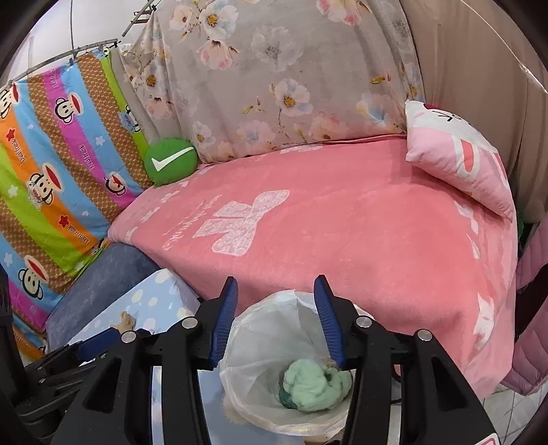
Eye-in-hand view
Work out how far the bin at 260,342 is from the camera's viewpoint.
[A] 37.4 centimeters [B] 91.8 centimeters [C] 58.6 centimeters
[A] 37.4 centimeters
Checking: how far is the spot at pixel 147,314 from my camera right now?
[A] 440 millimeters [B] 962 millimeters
[A] 440 millimeters
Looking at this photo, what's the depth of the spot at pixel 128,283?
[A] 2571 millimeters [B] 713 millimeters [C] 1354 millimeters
[B] 713 millimeters
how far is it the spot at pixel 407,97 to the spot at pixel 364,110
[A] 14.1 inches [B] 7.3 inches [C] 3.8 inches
[B] 7.3 inches
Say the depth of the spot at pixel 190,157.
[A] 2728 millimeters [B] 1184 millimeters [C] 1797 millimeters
[B] 1184 millimeters
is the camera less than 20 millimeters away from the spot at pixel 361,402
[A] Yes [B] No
[B] No
